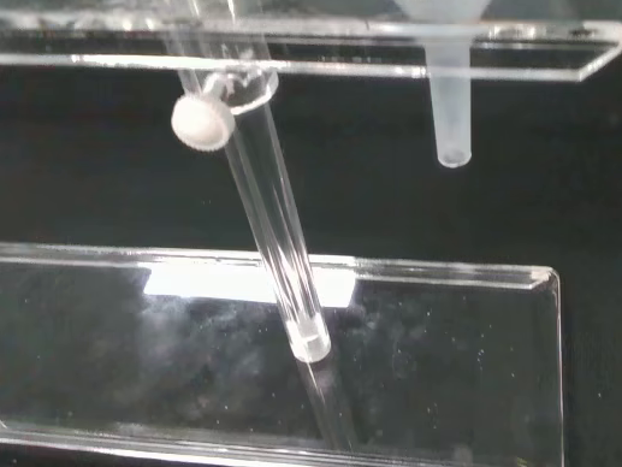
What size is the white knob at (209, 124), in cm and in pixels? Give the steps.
Real size ≈ 1.3 cm
Edge pixels: (174, 113), (231, 132)
Size in the image = √((231 - 174)² + (132 - 113)²) = 60 px
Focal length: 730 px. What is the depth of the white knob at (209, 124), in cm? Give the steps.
Distance = focal length × real size / size in the image = 730 × 1.3 / 60 = 15.8 cm
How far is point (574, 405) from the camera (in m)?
0.276
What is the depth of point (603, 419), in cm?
27.1
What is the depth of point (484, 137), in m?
0.380
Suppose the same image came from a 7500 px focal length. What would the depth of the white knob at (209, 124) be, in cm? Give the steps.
Distance = focal length × real size / size in the image = 7500 × 1.3 / 60 = 162.5 cm
